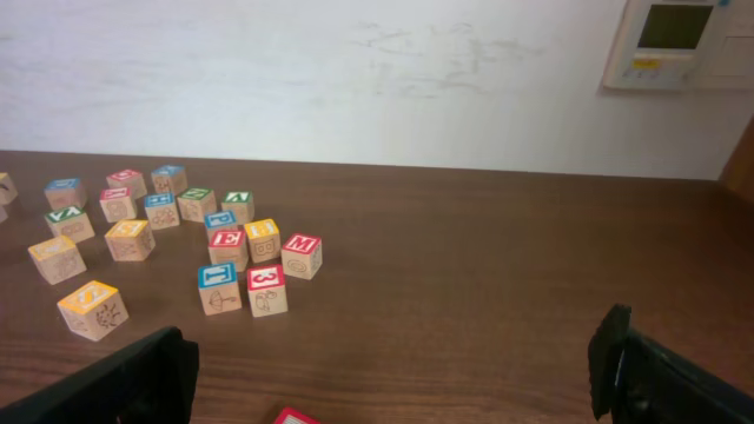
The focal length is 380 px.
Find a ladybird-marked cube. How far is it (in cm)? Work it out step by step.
Location: (92, 307)
Edge pixels: (80, 289), (108, 332)
Apparent span = √((108 - 80)² + (332 - 289)²) = 51 px
Physical span ≈ 4.2 cm
Depth = focal length · physical span / apparent span = 380 · 4.2 / 51 = 31.3 cm
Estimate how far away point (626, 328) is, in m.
0.08
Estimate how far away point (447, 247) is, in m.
0.43
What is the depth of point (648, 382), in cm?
7.3
